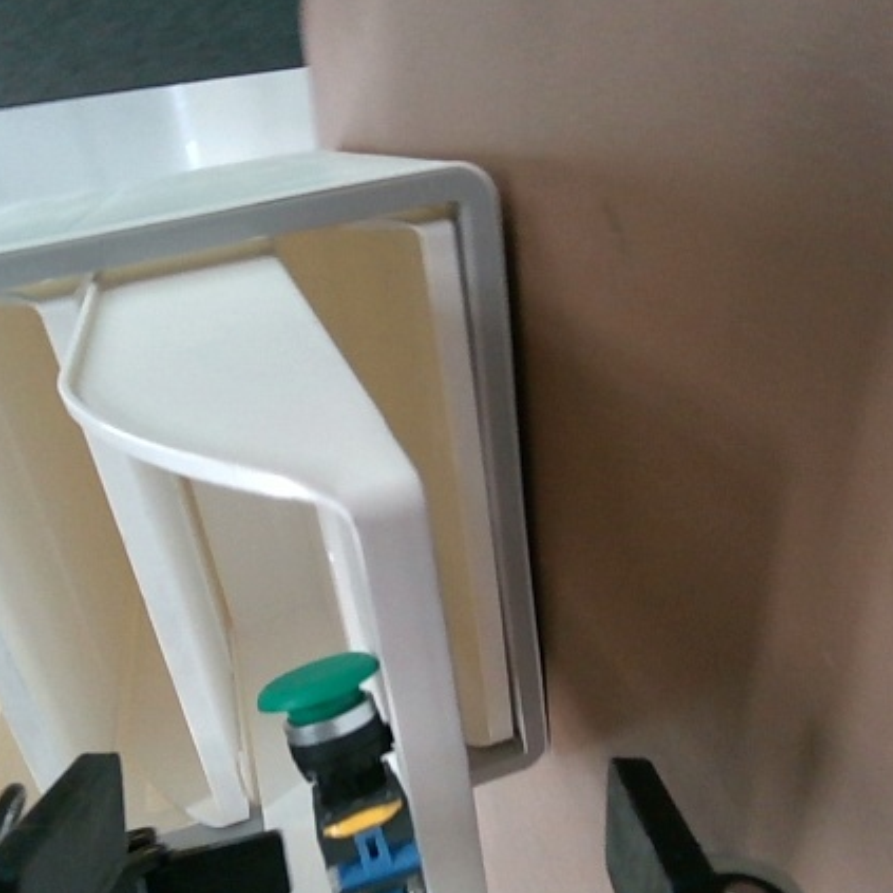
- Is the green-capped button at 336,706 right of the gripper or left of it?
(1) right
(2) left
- 2
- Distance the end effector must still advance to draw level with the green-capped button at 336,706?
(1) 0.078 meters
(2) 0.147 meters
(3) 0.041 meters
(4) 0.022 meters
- 1
